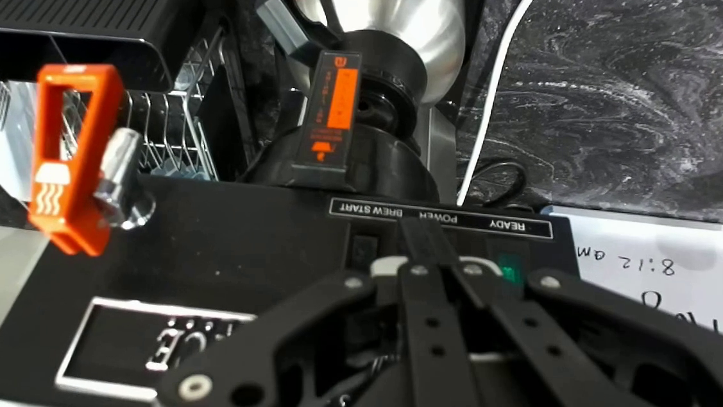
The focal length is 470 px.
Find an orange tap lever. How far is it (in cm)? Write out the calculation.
Position in the image: (66, 214)
Edges: (69, 253), (82, 65)
Span in the image = sqrt((82 - 69)^2 + (253 - 65)^2) = 188 px
True span ≈ 6.6 cm
Depth = focal length * true span / span in the image = 470 * 6.6 / 188 = 16.5 cm
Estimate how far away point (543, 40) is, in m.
0.514
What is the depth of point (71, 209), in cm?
15.3
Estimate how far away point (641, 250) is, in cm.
71.6
